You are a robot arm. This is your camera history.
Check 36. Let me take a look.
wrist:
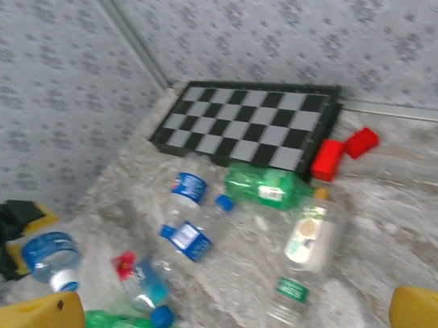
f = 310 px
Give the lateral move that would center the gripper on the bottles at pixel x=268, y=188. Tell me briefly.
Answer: About 2.1 in to the right.
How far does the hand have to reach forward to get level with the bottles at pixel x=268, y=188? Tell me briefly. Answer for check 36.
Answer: Looks like 13.7 in.
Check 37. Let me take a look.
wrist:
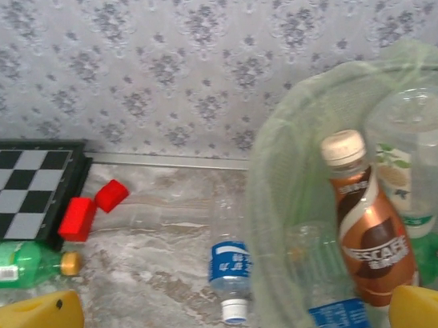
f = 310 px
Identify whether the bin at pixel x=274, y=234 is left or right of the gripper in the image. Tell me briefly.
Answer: Should be right.
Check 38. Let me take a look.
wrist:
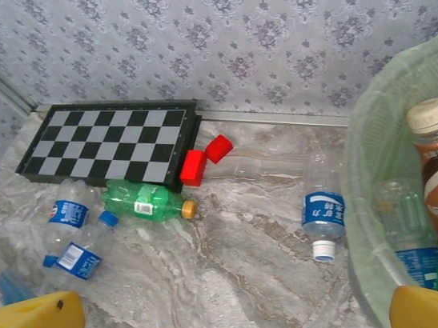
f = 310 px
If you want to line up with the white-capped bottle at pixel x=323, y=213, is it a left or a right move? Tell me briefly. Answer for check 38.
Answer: Right!
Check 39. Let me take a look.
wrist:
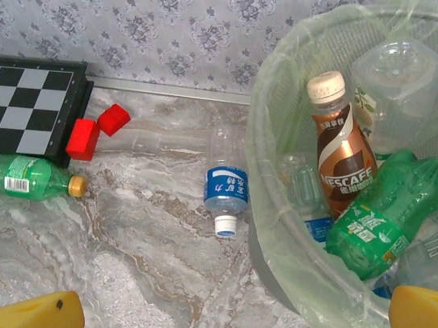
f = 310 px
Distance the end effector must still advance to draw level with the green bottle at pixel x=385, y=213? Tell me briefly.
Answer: The green bottle at pixel x=385, y=213: 6.2 in.
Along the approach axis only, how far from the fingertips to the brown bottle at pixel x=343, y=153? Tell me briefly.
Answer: Estimated 8.3 in.
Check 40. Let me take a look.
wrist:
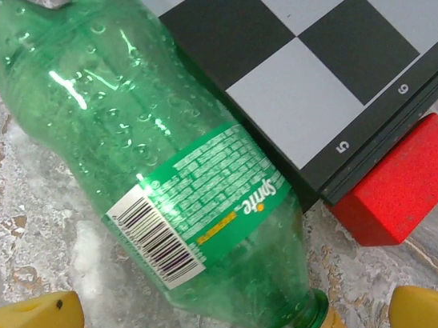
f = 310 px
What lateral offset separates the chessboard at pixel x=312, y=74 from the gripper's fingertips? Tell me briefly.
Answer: From here, 1.2 in to the right.
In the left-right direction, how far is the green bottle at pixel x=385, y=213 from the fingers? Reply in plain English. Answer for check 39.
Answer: 5.0 in to the right to line up with the green bottle at pixel x=385, y=213.
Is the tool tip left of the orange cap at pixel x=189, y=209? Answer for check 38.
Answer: Nope.
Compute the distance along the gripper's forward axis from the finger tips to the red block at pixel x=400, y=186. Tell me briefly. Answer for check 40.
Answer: About 1.9 in, forward only.
